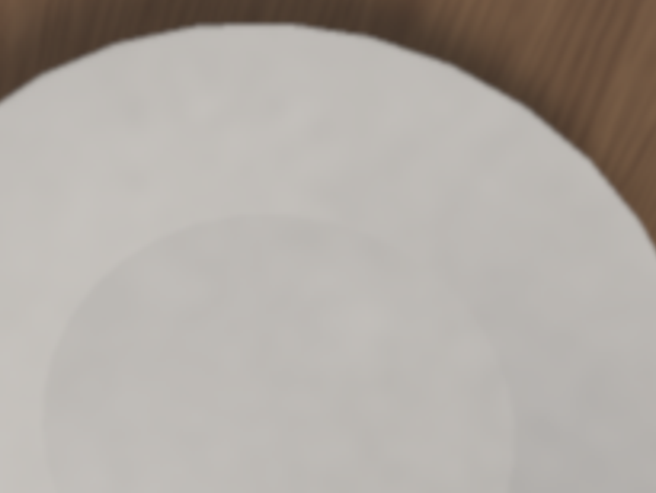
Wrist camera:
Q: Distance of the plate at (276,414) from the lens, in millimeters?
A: The plate at (276,414) has a depth from the camera of 345 millimeters.
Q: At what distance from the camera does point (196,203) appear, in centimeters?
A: The distance from the camera to point (196,203) is 32.6 centimeters.
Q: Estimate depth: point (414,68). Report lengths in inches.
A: The estimated depth of point (414,68) from the camera is 11.7 inches.
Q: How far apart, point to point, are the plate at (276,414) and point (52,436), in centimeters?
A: Measured point to point, the plate at (276,414) and point (52,436) are 7.5 centimeters apart.
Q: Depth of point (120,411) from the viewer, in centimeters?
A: Point (120,411) is at a depth of 34.9 centimeters.
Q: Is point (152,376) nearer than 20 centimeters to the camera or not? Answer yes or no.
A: No
